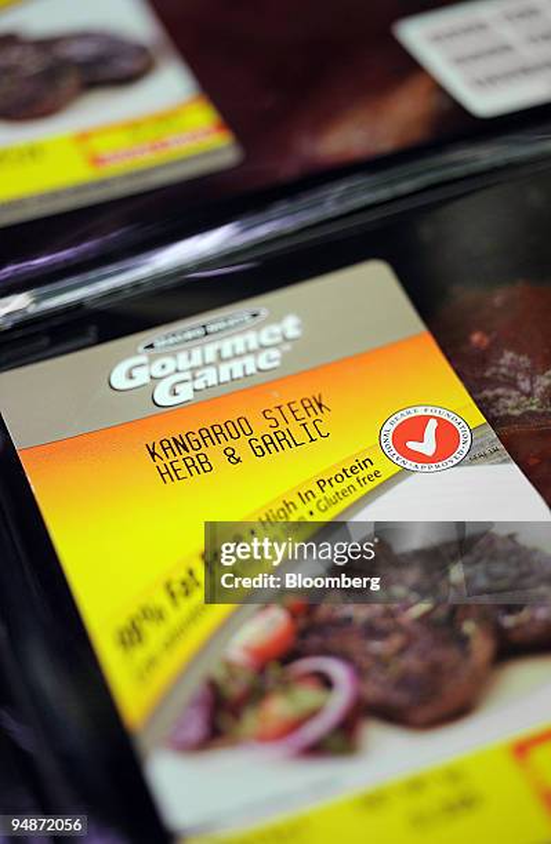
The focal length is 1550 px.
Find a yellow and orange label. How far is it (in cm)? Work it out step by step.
Position in the image: (170, 515)
Opposite edges: (75, 593), (435, 345)
Span in the image = √((435 − 75)² + (593 − 345)²) = 437 px
True span ≈ 9.8 cm
Distance from the camera = focal length × true span / span in the image = 1550 × 9.8 / 437 = 34.8 cm
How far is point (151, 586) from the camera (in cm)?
33.0
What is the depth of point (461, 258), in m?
0.400
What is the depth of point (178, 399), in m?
0.369
